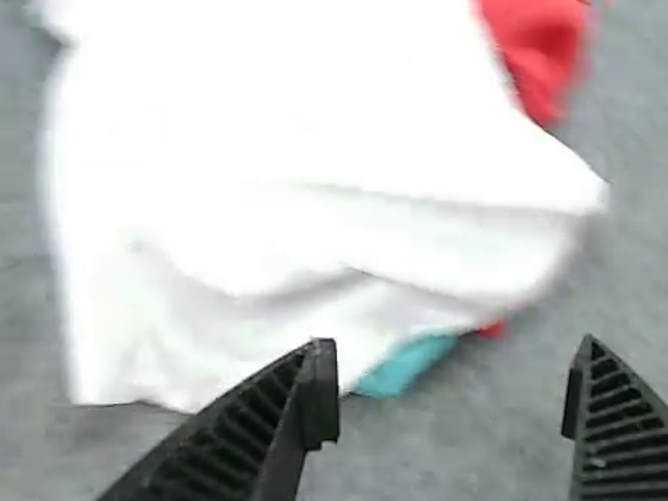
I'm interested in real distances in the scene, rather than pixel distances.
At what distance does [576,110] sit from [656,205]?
0.193ft

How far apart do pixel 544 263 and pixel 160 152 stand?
138 mm

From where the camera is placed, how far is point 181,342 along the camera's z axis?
0.815 ft

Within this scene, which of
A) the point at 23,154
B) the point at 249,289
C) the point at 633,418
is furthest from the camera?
the point at 23,154

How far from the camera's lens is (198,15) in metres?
0.256

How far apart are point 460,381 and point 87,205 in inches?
6.38

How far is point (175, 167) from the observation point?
23.6 cm

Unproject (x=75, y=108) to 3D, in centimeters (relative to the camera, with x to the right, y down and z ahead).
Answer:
(-9.3, -5.1, 25.6)

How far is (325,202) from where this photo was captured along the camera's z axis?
0.778ft

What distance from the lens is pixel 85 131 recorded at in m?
0.250

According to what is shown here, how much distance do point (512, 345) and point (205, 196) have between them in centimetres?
14.7

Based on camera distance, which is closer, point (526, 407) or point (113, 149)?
point (113, 149)

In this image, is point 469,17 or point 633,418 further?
point 469,17

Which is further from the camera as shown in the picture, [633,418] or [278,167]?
[278,167]

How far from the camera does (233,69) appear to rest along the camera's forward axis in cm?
24.8

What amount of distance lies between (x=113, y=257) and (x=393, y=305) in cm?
10.0

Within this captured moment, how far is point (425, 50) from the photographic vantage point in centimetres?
24.6

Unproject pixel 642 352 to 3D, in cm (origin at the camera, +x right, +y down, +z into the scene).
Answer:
(13.8, 4.6, 30.4)

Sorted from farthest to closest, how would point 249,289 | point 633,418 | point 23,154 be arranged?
1. point 23,154
2. point 249,289
3. point 633,418

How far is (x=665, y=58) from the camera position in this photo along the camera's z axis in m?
0.335

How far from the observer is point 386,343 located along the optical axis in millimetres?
256

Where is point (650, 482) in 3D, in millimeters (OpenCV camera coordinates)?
(42, 30, 89)

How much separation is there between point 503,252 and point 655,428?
0.138m
